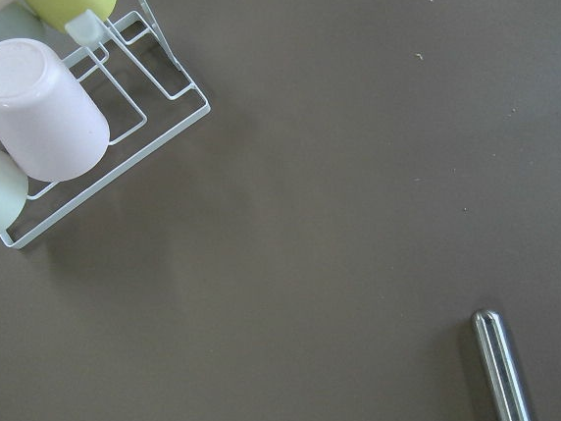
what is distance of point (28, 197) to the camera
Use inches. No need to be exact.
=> 17 in, roughly.
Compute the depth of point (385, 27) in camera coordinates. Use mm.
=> Estimated at 455 mm.
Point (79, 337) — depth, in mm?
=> 402 mm, roughly.
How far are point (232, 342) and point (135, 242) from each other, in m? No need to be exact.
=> I get 0.13 m.
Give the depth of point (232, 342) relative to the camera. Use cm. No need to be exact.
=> 40 cm, roughly.
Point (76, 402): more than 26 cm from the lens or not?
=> yes
